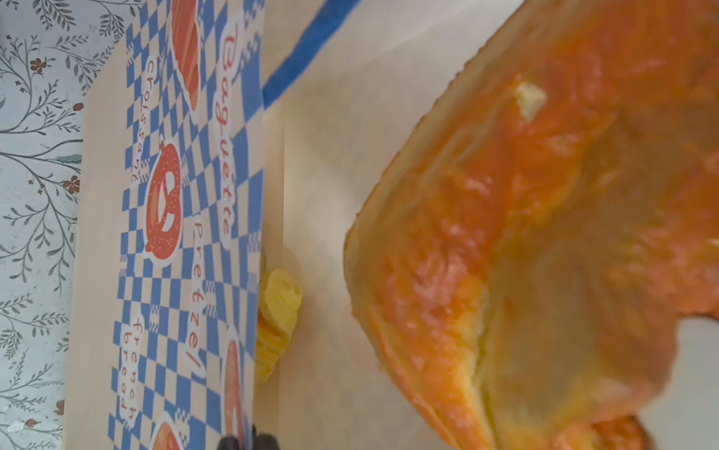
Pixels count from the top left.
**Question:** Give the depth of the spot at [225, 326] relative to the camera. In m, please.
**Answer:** Roughly 0.088 m.

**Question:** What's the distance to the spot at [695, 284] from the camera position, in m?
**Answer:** Roughly 0.087 m.

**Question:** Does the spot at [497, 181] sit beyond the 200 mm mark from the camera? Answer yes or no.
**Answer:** No.

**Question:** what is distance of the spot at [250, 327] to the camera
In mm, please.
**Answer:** Roughly 80 mm.

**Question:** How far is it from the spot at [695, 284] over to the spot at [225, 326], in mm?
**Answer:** Roughly 87 mm.

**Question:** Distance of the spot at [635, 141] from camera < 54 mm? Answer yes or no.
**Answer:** No.

